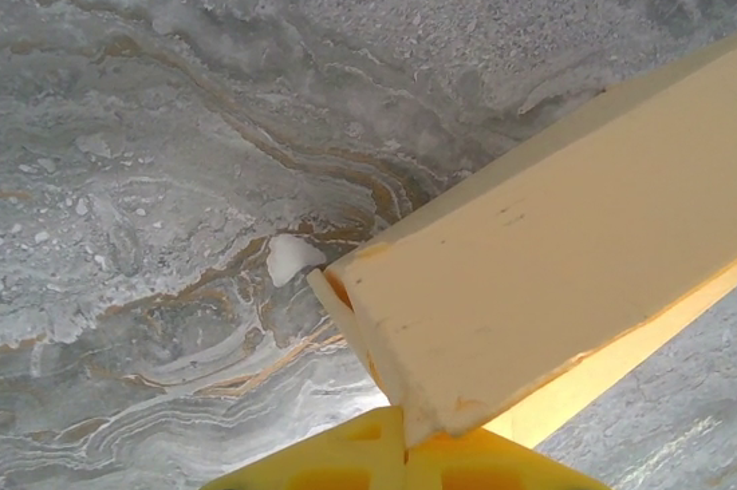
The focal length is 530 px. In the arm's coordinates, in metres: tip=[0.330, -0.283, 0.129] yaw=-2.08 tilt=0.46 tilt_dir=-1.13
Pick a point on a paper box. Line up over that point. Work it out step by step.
Paper box: pixel (590, 267)
Where the gripper would land: (321, 310)
Gap right in the image ≈ 0.032 m
Gap up in the image ≈ 0.031 m
Image right, in the arm's axes = (cos(yaw), sin(yaw)) = (cos(-2.08), sin(-2.08)) = (-0.487, -0.873)
Image up, in the arm's axes = (-sin(yaw), cos(yaw)) = (0.873, -0.487)
Move = gap right × image right + gap up × image up = 0.032 × (-0.487, -0.873) + 0.031 × (0.873, -0.487) = (0.011, -0.043) m
New position = tip + move = (0.330, -0.283) + (0.011, -0.043) = (0.341, -0.326) m
Distance to move = √(0.011² + (-0.043)²) = 0.044 m
Lined up already (within 0.02 m)? 0.044 ≥ 0.02, so no
